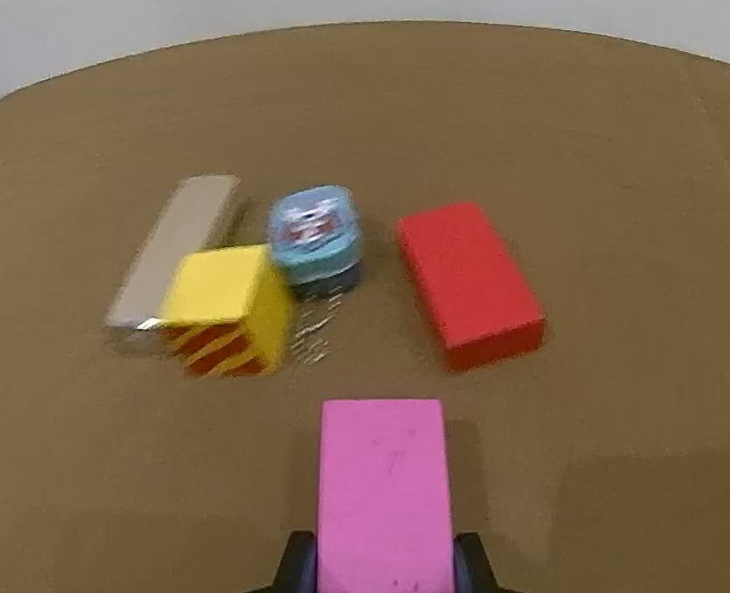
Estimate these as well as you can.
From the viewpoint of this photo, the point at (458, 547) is 107 mm away.
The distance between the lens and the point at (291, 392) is 169 mm.
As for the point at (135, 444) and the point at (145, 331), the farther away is the point at (145, 331).
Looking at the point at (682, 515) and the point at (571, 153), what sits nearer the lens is the point at (682, 515).
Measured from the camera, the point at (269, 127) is 285 mm away.
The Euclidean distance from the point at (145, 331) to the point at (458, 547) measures 148 mm.
